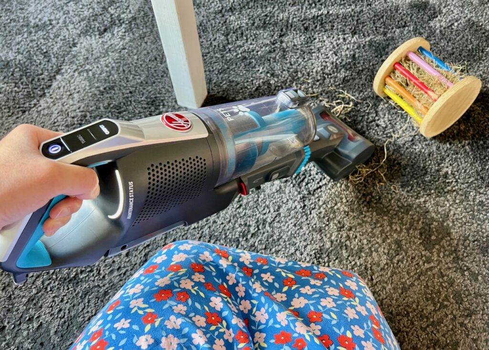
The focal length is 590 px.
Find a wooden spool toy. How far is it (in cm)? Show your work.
Location: (426, 86)
Edge pixels: (386, 60), (464, 111)
Size in pixels = √((464 - 386)² + (111 - 60)²) = 93 px
Real size ≈ 14.6 cm
Depth = focal length · real size / size in pixels = 590 · 14.6 / 93 = 92.6 cm
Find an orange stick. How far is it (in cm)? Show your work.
Location: (406, 95)
Edge pixels: (385, 77), (427, 112)
Size in pixels = √((427 - 385)² + (112 - 77)²) = 55 px
Real size ≈ 8.6 cm
Depth = focal length · real size / size in pixels = 590 · 8.6 / 55 = 92.3 cm
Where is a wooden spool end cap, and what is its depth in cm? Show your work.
Location: (450, 106)
Edge pixels: (422, 135), (478, 79)
Size in pixels = √((478 - 422)² + (135 - 79)²) = 79 px
Real size ≈ 12.0 cm
Depth = focal length · real size / size in pixels = 590 · 12.0 / 79 = 89.6 cm
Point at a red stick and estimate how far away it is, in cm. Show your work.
Location: (415, 81)
Edge pixels: (394, 63), (437, 99)
Size in pixels = √((437 - 394)² + (99 - 63)²) = 56 px
Real size ≈ 8.6 cm
Depth = focal length · real size / size in pixels = 590 · 8.6 / 56 = 90.6 cm
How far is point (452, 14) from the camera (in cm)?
107.5
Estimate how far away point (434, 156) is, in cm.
95.3
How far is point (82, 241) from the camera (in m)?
0.703
